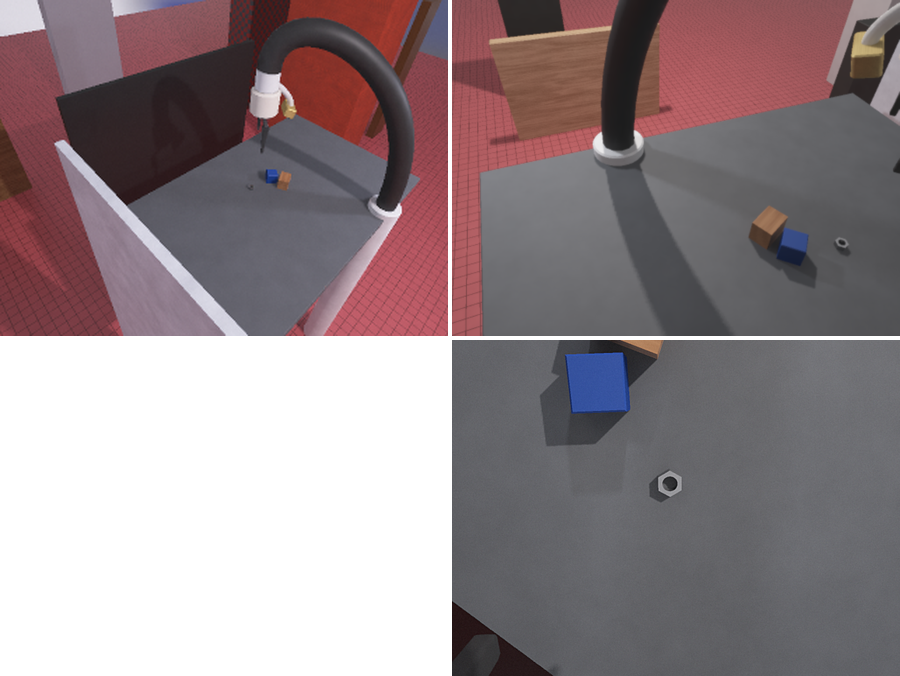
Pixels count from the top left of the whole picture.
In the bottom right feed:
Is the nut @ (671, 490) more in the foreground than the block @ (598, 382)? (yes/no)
No
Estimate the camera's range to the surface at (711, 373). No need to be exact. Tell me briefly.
Estimated at 0.25 m.
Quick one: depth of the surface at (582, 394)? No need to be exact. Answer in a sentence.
It's about 0.22 m away.
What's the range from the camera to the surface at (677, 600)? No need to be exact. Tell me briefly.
Maybe 0.30 m.
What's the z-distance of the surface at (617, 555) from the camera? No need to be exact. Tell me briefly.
Roughly 0.29 m from the viewpoint.
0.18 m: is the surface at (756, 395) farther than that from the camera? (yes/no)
Yes
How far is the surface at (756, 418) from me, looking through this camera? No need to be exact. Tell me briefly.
About 0.26 m.
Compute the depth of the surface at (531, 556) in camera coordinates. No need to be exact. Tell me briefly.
0.28 m from the camera.
